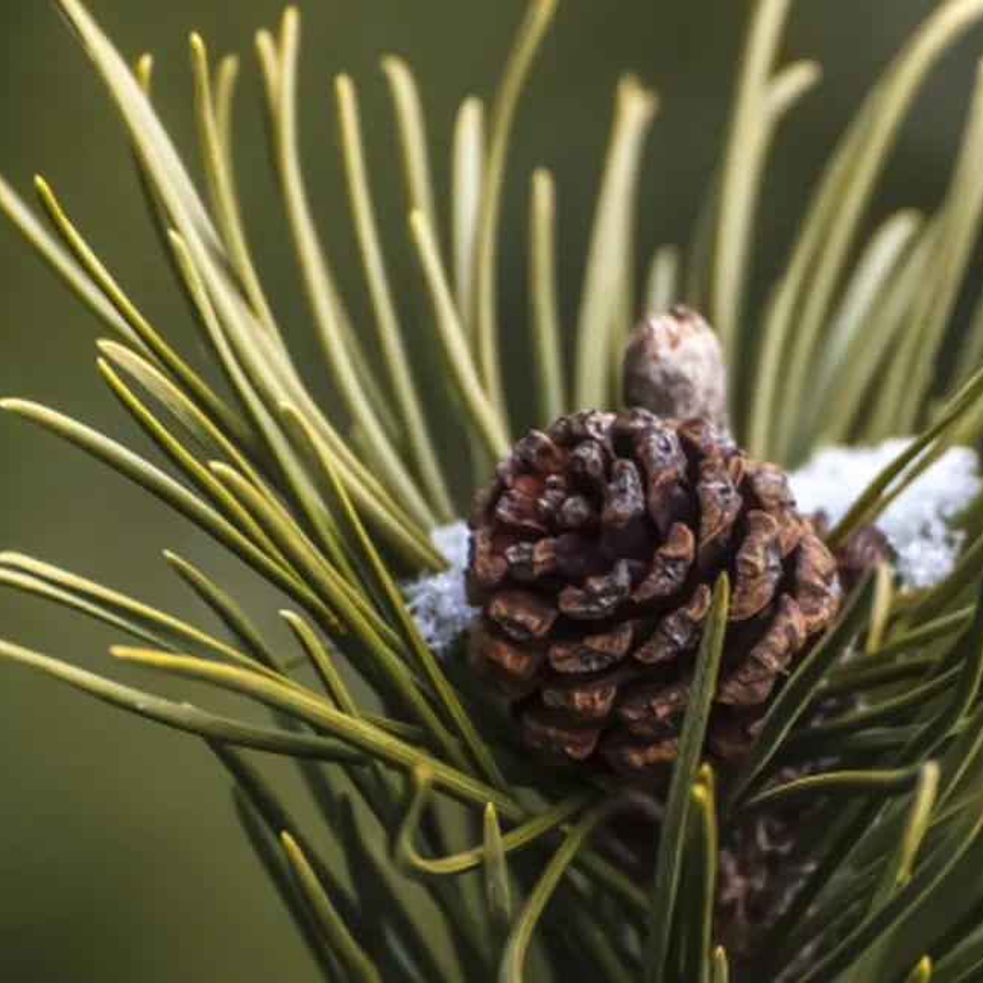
> How far apart are the pine cone at (640, 585) and the small cone bud at (676, 366) in real space, point to point? No need to be exact.
0.04 metres
> What depth would a depth sensor at the camera report for the small cone bud at (676, 366)? No need to be exact.
0.24 metres
> what depth is the pine cone at (640, 585) at
No need to be exact.
0.22 metres
